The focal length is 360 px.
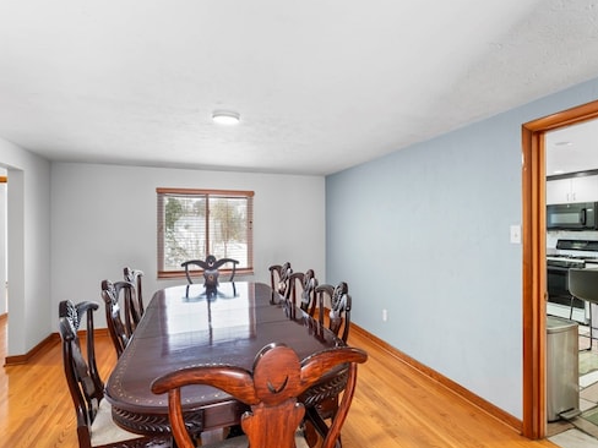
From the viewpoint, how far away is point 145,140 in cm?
353

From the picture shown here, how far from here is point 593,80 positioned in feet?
6.20

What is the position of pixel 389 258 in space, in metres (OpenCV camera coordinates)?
(1.04, 0.40, 4.04)

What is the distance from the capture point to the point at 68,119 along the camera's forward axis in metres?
2.91

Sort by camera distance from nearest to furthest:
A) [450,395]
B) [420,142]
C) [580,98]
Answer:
1. [580,98]
2. [450,395]
3. [420,142]

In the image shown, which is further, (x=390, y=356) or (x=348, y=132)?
(x=390, y=356)

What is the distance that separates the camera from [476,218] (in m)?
2.76

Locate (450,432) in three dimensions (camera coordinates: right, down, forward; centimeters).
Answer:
(103, 142, 236)

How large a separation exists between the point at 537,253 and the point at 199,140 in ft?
9.70

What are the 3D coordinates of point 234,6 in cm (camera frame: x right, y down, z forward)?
(-23, -80, 136)

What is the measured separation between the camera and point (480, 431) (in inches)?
92.9

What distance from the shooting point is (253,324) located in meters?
2.36

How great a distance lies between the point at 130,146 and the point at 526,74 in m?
3.51

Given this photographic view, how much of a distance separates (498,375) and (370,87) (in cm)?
222

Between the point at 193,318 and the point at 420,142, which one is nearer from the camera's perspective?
the point at 193,318

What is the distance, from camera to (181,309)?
2.87 meters

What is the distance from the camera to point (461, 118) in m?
2.65

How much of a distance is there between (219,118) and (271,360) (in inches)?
82.0

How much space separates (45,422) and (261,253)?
3.21m

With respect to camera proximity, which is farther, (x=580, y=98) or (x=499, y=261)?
(x=499, y=261)

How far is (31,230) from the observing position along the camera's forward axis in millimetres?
4166

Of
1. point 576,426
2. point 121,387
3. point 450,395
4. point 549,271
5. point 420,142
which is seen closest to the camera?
point 121,387

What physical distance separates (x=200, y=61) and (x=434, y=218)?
2364 millimetres
